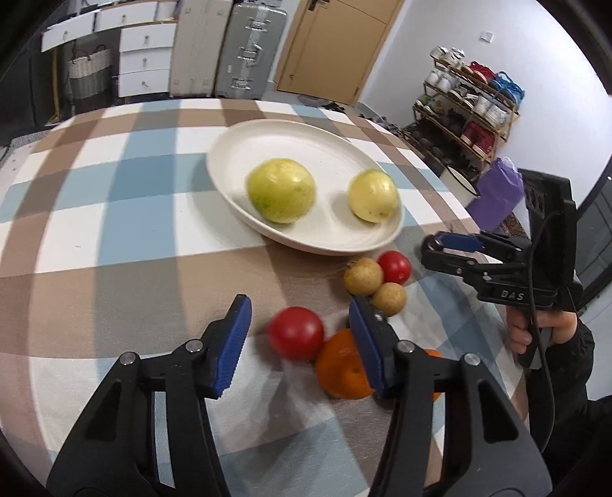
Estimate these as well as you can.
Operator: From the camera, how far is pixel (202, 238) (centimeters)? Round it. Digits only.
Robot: 21
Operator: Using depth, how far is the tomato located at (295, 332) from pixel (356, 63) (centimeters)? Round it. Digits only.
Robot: 364
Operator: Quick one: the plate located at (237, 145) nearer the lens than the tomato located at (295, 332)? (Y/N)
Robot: N.
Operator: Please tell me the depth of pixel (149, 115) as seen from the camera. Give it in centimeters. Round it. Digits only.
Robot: 32
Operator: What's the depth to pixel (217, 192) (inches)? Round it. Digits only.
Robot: 10
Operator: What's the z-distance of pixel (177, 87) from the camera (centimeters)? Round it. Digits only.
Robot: 143
